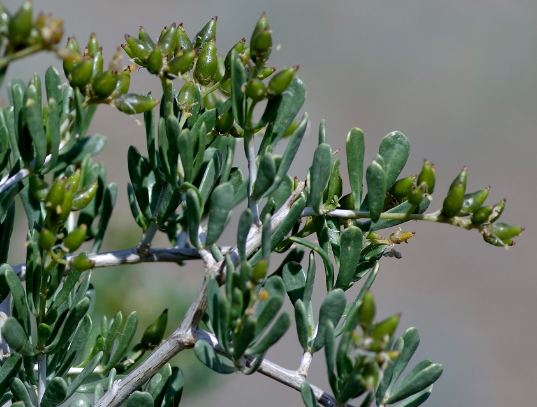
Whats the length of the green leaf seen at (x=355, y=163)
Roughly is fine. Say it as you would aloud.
two centimetres
